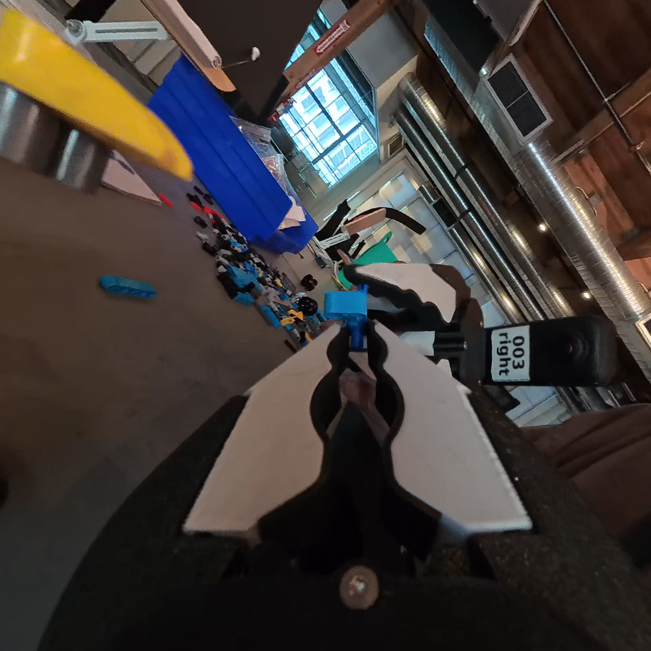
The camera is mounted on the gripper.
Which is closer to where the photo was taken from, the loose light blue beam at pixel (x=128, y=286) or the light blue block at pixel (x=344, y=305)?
light blue block

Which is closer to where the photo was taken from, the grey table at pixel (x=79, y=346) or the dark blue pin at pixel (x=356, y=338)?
dark blue pin

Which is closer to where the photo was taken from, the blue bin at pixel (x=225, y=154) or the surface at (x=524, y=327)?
surface at (x=524, y=327)

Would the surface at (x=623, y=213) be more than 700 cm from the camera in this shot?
No.

